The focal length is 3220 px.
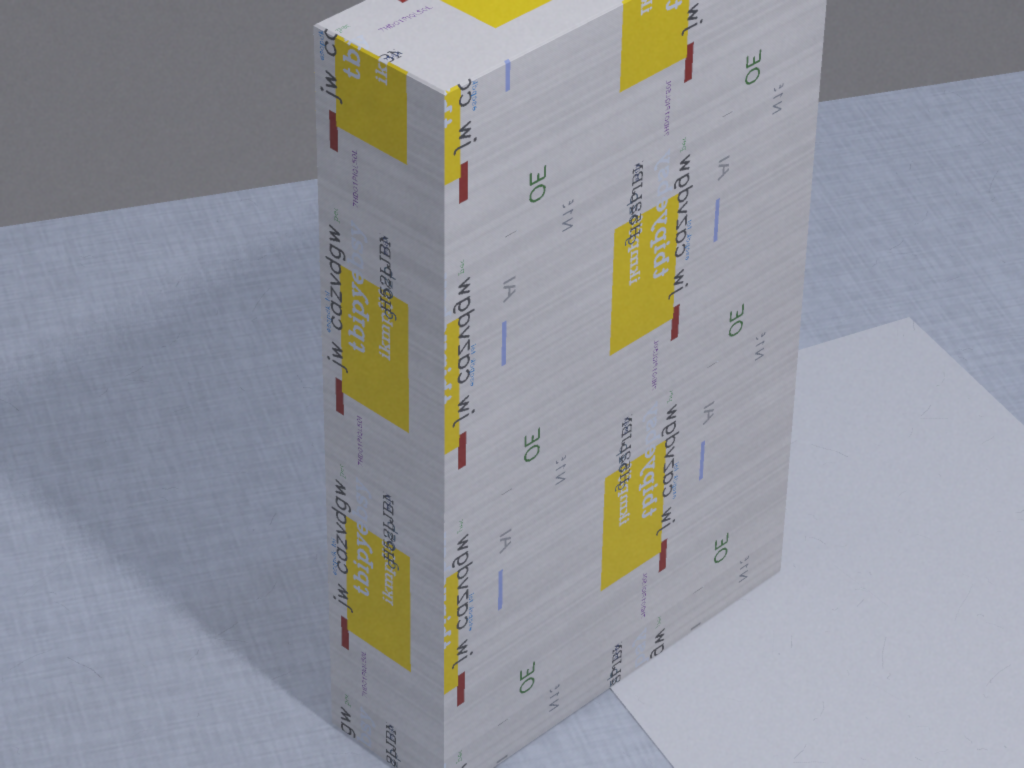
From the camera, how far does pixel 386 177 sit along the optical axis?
102.5 centimetres

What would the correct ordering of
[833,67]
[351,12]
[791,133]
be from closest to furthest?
[351,12], [791,133], [833,67]

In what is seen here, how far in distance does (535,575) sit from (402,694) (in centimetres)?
6.5

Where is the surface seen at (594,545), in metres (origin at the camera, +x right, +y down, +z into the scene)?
(0.030, 0.058, 1.159)

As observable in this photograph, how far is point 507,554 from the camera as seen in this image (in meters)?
1.121

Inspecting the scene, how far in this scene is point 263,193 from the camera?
1486mm

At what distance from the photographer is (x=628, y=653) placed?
1.210 m

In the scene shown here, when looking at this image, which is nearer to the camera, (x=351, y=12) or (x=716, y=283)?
(x=351, y=12)

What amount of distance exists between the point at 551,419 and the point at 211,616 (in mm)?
205

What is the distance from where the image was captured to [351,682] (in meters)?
1.171

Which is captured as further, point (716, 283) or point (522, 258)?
point (716, 283)

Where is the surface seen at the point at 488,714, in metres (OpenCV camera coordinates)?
(-0.008, 0.119, 1.156)

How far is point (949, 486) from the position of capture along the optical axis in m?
1.314

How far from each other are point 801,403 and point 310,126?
6.109 ft

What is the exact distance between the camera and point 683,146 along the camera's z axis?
1.091 m

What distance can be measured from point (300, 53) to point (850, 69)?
0.560 metres

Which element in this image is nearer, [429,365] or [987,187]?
[429,365]

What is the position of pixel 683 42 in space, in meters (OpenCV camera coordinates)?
(0.057, -0.113, 1.065)

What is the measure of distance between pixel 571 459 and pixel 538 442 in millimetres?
24

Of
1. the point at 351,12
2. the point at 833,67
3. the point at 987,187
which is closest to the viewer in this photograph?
the point at 351,12

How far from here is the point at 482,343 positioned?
41.56 inches

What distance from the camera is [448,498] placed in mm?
1080

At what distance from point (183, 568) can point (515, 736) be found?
168 millimetres
